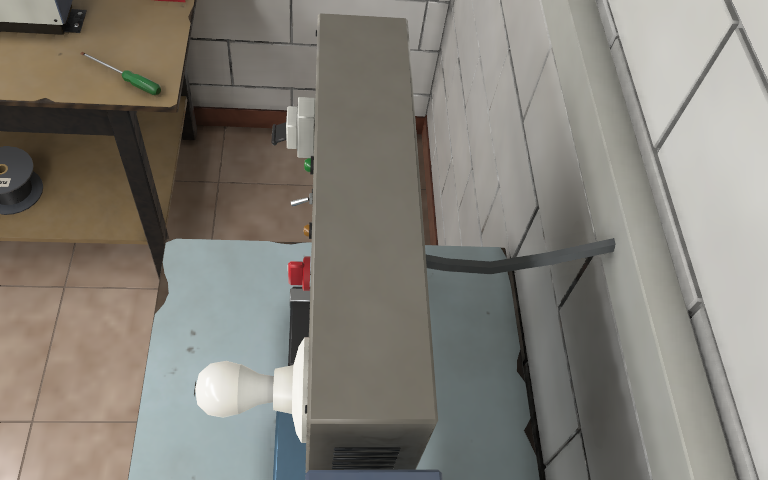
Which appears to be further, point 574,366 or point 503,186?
point 503,186

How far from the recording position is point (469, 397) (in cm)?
128.5

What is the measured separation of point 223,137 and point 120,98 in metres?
1.01

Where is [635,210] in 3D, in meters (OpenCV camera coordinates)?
(0.291, -0.034, 0.845)

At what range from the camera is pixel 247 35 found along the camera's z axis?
2.29 m

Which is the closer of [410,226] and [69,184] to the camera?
[410,226]

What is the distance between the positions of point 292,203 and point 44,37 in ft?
3.18

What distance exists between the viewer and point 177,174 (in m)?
2.49

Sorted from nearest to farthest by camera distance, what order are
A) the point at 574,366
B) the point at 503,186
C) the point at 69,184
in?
the point at 574,366 → the point at 503,186 → the point at 69,184

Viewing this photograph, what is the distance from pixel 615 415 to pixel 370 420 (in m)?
0.48

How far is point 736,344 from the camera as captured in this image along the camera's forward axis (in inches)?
27.20

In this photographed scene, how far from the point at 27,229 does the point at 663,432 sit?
185.8 centimetres

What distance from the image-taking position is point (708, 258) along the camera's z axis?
2.439 ft

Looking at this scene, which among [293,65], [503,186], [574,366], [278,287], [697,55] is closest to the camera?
[697,55]

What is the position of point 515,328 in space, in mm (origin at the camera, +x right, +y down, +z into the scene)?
(247, 166, 1370)

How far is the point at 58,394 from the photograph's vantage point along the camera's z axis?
2.03m

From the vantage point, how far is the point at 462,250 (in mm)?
1457

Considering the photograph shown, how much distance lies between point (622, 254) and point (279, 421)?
62.2cm

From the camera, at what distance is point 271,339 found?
131.0 cm

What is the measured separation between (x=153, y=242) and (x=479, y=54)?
103.8 centimetres

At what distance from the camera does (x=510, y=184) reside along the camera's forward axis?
1.49 meters

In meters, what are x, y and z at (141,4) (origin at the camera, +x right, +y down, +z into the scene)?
(-0.586, -0.569, 1.764)

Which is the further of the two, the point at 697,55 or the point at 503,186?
the point at 503,186
